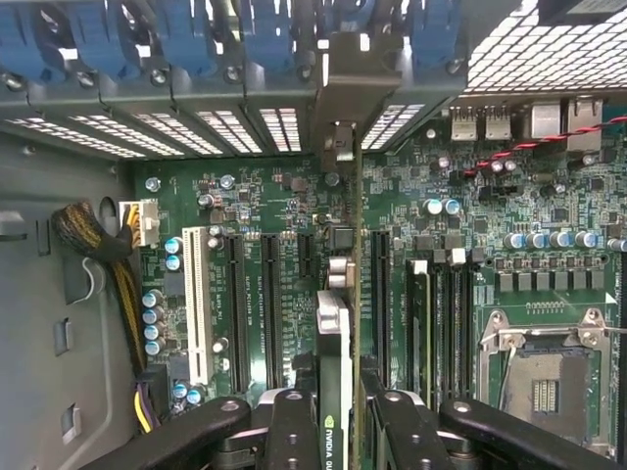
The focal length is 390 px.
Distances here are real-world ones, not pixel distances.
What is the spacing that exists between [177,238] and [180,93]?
0.121 metres

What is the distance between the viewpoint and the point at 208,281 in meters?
0.216

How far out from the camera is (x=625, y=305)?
0.721ft

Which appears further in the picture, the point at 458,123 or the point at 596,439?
the point at 596,439

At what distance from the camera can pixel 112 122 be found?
0.425ft

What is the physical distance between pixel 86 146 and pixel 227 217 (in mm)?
77

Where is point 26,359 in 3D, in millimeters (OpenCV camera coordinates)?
(-106, 44, 141)

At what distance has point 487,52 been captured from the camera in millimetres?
131

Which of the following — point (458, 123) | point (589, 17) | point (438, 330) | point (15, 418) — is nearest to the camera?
point (589, 17)

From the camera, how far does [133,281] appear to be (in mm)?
205

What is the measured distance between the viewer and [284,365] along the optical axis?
221 mm

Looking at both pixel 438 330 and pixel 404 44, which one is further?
pixel 438 330

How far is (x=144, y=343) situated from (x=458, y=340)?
0.179 meters

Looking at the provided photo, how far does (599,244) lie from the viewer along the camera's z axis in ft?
0.714

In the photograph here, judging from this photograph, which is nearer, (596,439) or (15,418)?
(15,418)

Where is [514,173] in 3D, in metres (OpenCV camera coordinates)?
(0.113, -0.037, 0.213)

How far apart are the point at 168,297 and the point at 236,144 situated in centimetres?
9.8

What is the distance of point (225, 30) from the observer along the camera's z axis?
0.099 m

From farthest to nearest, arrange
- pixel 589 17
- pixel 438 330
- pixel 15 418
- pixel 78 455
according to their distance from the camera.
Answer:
pixel 438 330 → pixel 78 455 → pixel 15 418 → pixel 589 17

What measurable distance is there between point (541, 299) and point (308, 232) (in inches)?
5.47

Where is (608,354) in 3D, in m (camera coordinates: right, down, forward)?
(0.172, 0.067, 0.221)

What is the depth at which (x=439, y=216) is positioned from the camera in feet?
0.711
